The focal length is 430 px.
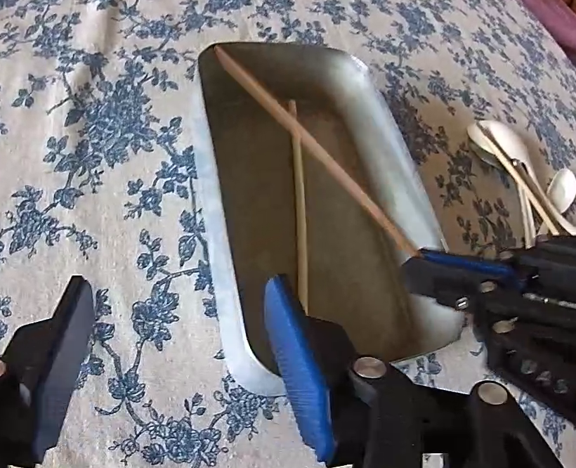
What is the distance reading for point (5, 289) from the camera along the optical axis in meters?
0.199

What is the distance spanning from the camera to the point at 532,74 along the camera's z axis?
49.2 centimetres

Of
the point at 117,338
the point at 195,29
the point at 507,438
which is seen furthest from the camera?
the point at 195,29

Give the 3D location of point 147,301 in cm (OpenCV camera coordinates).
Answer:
(-7.4, 3.8, 22.4)

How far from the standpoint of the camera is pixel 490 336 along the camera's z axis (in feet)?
0.477

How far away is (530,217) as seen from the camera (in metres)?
0.335

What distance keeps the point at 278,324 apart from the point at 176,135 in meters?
0.202

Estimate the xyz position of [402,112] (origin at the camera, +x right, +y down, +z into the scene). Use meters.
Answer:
(0.103, -0.101, 0.359)

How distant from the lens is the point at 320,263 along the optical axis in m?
0.267

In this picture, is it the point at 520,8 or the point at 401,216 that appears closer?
the point at 401,216

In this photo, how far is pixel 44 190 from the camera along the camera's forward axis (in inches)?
9.12

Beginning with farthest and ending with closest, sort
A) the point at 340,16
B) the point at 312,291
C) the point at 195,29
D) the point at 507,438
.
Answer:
the point at 340,16 → the point at 195,29 → the point at 312,291 → the point at 507,438

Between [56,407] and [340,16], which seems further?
[340,16]

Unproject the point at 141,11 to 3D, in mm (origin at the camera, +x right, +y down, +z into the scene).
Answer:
(-124, -199, 333)

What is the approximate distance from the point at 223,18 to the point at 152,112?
0.138 meters

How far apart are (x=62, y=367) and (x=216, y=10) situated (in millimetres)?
365

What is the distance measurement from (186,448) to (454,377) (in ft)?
0.555

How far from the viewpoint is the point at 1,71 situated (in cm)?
26.0

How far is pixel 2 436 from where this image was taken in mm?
60

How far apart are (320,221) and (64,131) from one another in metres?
0.181

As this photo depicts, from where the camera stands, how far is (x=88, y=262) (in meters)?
0.222

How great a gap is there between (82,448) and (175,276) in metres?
0.108
